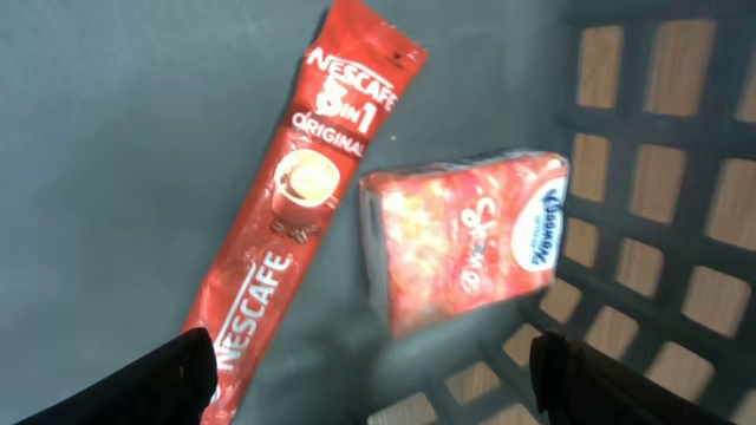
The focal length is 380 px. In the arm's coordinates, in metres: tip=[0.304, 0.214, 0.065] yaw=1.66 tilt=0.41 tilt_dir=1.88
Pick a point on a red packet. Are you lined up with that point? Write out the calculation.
Red packet: at (463, 217)
Going straight down, the gripper lands at: (321, 258)
Offset right in the image ≈ 0.043 m
Offset up in the image ≈ 0.018 m
Image right, in the arm's axes = (cos(yaw), sin(yaw)) = (cos(1.66), sin(1.66)) = (-0.089, 0.996)
Image up, in the arm's axes = (-sin(yaw), cos(yaw)) = (-0.996, -0.089)
Move = offset right × image right + offset up × image up = 0.043 × (-0.089, 0.996) + 0.018 × (-0.996, -0.089) = (-0.022, 0.041) m
Goal = tip + move = (0.304, 0.214) + (-0.022, 0.041) = (0.282, 0.255) m
Distance to move = √((-0.022)² + 0.041²) = 0.047 m
Lined up (within 0.02 m)? 0.047 ≥ 0.02, so no
